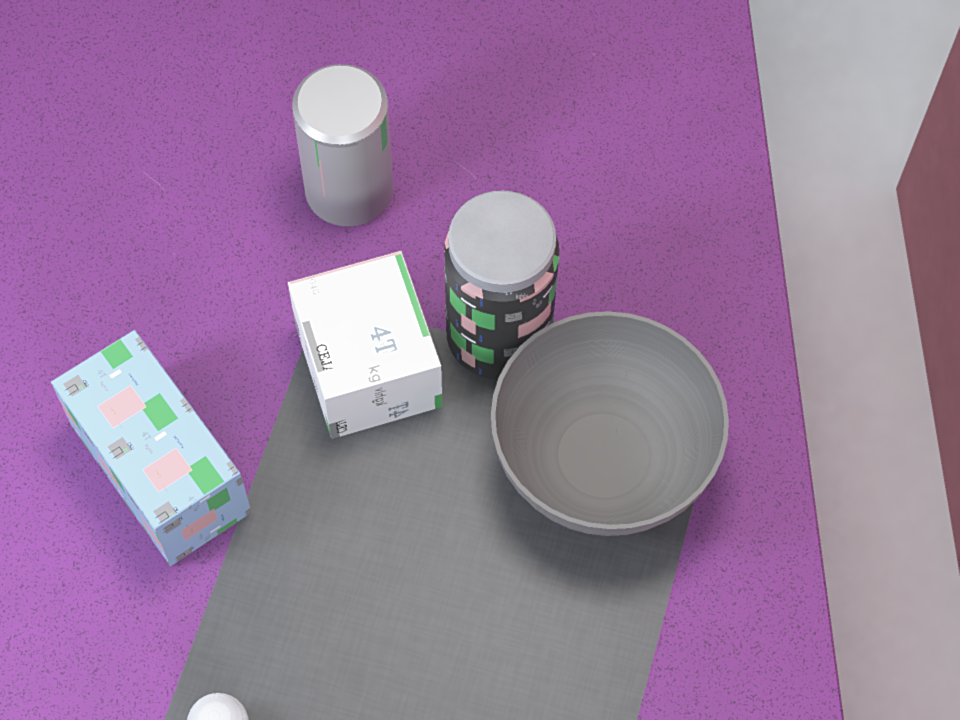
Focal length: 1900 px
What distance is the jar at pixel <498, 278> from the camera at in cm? The camera is 123 cm from the jar at pixel <498, 278>.
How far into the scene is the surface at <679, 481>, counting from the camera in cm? I'd estimate 130 cm.
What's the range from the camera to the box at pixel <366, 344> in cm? Its depth is about 129 cm.
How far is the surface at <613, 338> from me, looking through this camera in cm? Around 132 cm.
